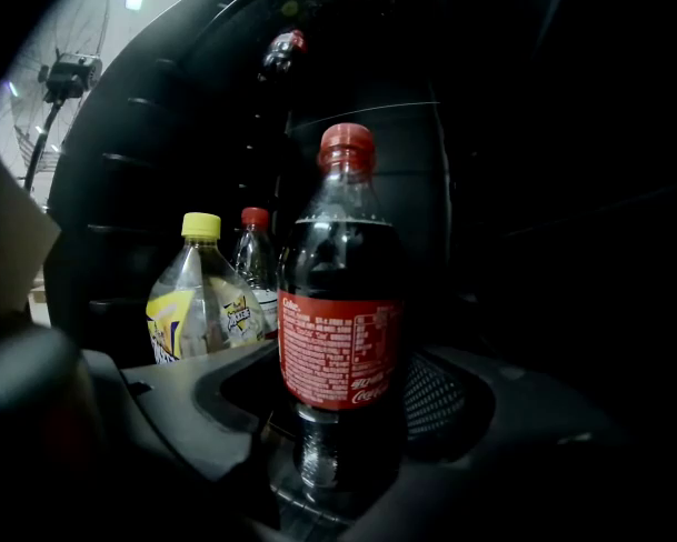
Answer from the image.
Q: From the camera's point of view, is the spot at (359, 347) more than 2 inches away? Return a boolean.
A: True
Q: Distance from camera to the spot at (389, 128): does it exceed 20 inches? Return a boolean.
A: False
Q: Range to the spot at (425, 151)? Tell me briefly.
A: Close to 8.4 inches.
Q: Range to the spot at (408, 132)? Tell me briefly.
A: Approximately 8.6 inches.
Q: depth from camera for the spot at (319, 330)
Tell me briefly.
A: Estimated at 2.8 inches.
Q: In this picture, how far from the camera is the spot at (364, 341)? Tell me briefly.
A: Somewhere near 2.7 inches.
